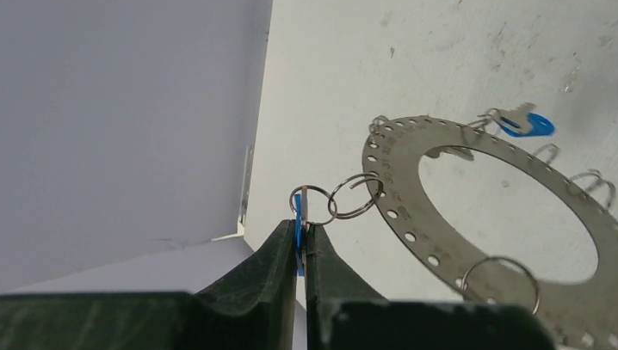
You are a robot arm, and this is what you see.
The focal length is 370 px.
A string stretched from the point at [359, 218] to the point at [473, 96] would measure 22.4 cm.
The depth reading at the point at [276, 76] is 64.0 cm.
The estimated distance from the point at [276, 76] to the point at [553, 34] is 42.7 cm.
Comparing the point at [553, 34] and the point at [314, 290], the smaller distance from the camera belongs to the point at [314, 290].
